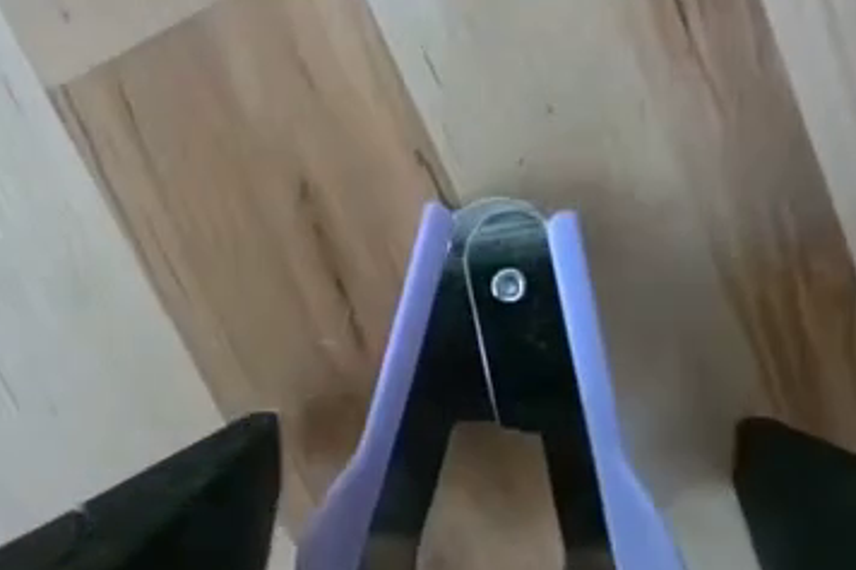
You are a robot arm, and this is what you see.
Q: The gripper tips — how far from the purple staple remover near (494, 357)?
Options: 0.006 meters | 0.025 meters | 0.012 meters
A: 0.025 meters
